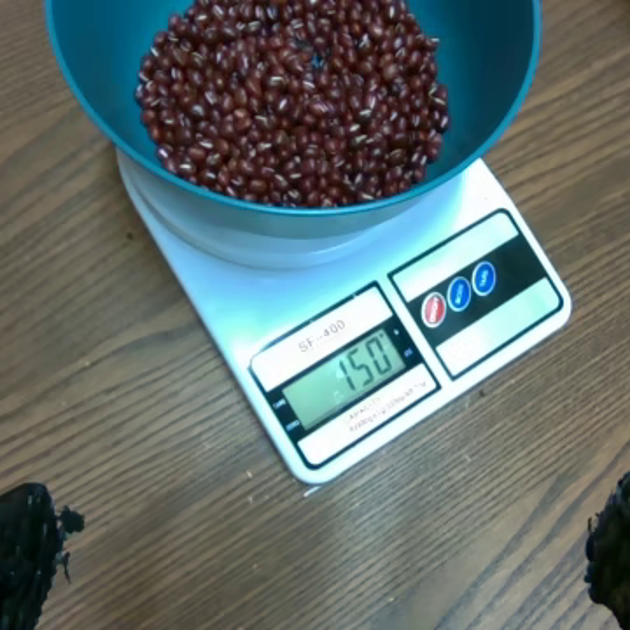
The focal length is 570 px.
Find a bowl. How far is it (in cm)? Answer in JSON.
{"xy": [485, 28], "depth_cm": 22.2}
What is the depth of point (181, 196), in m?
0.19
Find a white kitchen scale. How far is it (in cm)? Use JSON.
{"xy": [368, 321], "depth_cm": 25.0}
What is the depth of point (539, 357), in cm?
27.4
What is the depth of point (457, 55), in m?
0.24
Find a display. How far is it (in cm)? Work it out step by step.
Pixel: (368, 364)
Opposite edges: (294, 409), (394, 348)
Apparent span = sqrt((394 - 294)^2 + (409 - 348)^2) = 117 px
True span: about 5.1 cm
Distance from the camera = focal length * true span / apparent span = 570 * 5.1 / 117 = 24.8 cm
